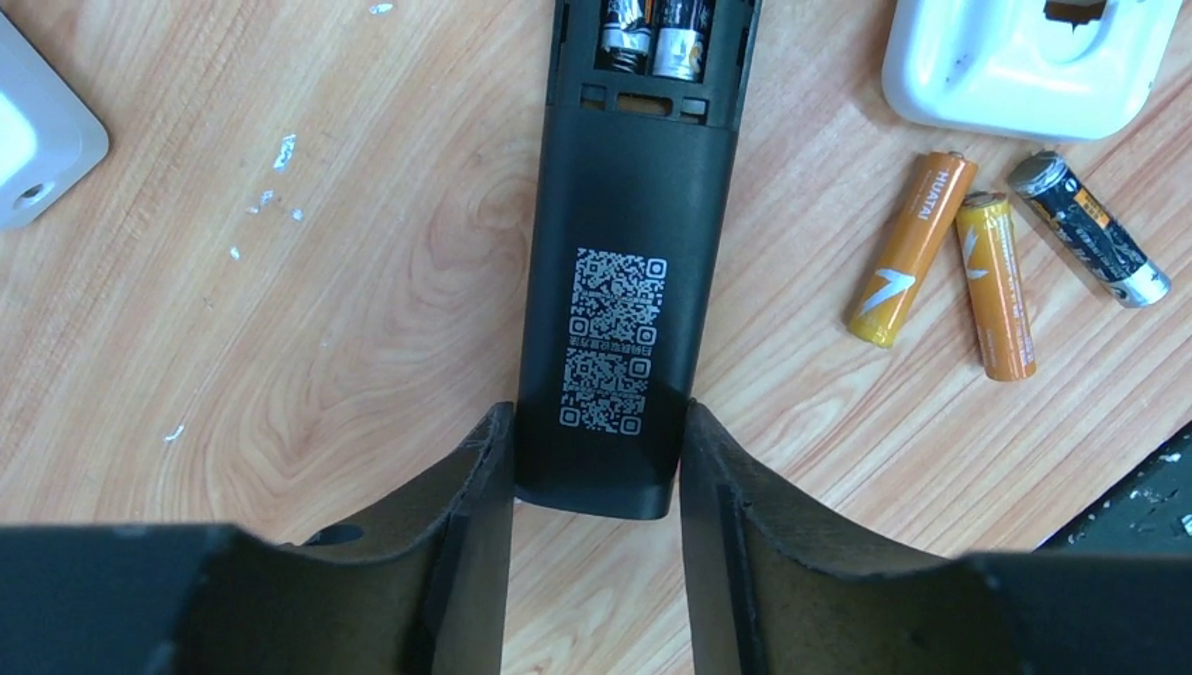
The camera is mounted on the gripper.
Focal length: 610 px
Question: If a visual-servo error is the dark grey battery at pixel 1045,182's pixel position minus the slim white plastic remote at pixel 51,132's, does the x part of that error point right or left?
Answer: right

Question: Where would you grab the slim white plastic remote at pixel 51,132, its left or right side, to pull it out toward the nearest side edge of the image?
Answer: left

